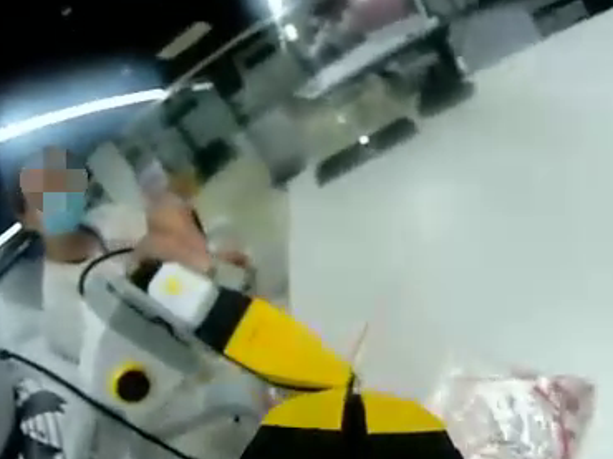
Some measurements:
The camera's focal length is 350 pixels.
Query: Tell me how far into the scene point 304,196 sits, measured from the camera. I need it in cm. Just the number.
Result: 53.0
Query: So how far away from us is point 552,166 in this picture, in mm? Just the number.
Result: 241
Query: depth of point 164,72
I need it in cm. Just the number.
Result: 397.9
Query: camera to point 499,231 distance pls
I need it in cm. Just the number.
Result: 22.5
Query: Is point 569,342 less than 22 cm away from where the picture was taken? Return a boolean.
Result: True
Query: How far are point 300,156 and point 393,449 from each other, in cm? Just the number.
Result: 386.2
